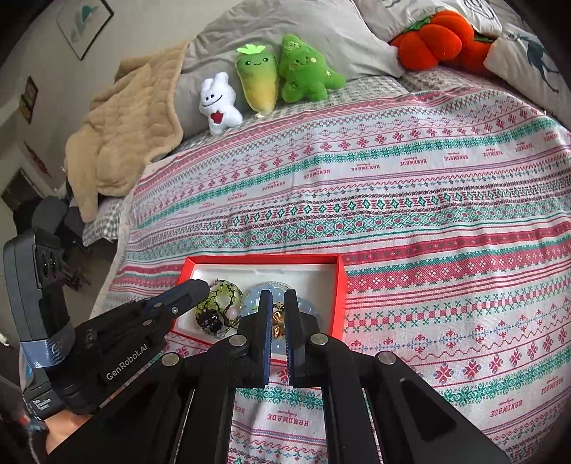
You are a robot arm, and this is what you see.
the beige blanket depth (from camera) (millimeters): 706
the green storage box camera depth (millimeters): Green storage box not visible.
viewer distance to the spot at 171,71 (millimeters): 574
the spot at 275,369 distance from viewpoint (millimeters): 194
